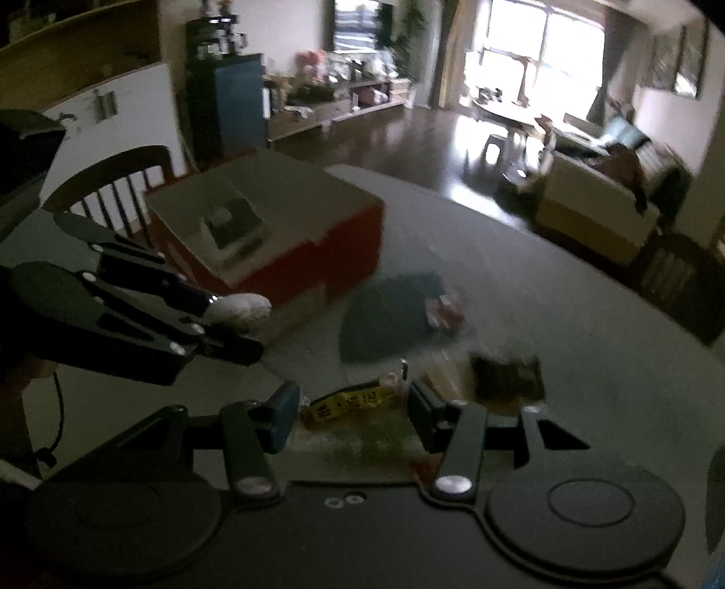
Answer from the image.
Let me know the depth of the spot at [458, 219].
Options: 1.48 meters | 0.55 meters | 0.91 meters
Answer:
0.55 meters
How far off is the spot at [179, 77] from whoever took this picture?
Options: 0.77 meters | 1.63 meters
Answer:
1.63 meters
closest to cam between the spot at [471, 117] and the spot at [77, 225]?
Options: the spot at [471, 117] | the spot at [77, 225]
Answer:
the spot at [77, 225]
Tell me if the spot at [496, 408] is farther away than the spot at [615, 202].
Options: No | Yes
Answer:
No
Report the depth value at the spot at [180, 142].
Options: 2.78 meters | 1.00 meters | 1.67 meters
Answer:
1.67 meters
Between the spot at [77, 225] and the spot at [471, 117], what's the distance?
Options: 9.14 meters | 4.96 meters
Answer:
4.96 meters
